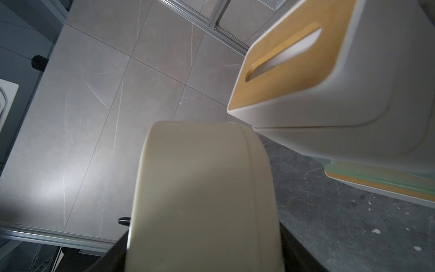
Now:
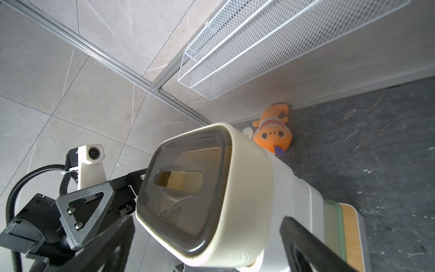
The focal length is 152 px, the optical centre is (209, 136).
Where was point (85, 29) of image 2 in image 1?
out of view
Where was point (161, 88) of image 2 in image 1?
[218, 23]
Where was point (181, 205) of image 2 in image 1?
moved
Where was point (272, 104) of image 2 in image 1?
hidden
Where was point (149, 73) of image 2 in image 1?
[206, 6]
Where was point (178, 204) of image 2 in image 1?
moved
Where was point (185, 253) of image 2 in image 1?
moved
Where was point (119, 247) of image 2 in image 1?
on the gripper
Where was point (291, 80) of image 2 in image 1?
out of view
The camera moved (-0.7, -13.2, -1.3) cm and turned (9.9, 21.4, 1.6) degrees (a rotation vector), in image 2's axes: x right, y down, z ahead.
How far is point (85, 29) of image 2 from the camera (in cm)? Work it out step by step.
In image 1: out of view, so can't triangulate
Depth ≈ 55.0 cm
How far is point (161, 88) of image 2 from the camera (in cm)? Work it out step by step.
In image 1: (218, 23)
Lens distortion: small, but non-square pixels can throw off triangulation
Depth ≈ 76.2 cm
